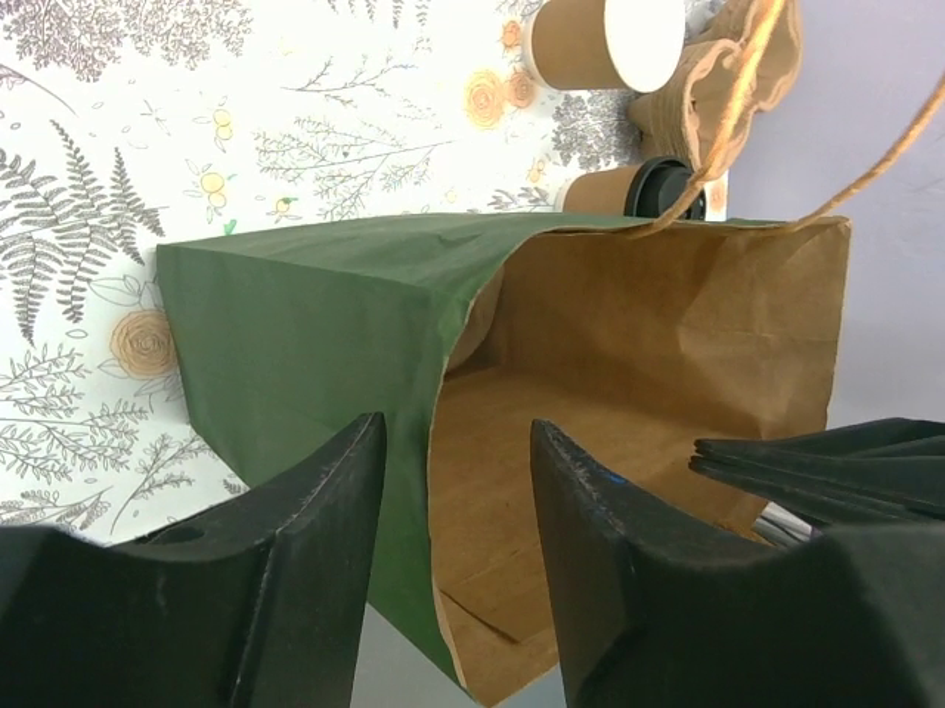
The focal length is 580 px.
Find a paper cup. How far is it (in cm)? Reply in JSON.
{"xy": [582, 43], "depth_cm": 39.7}
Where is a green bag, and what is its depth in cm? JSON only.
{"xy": [651, 342], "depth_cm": 30.7}
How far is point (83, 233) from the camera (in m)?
0.298
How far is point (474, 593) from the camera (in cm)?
19.6
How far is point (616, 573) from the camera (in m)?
0.066
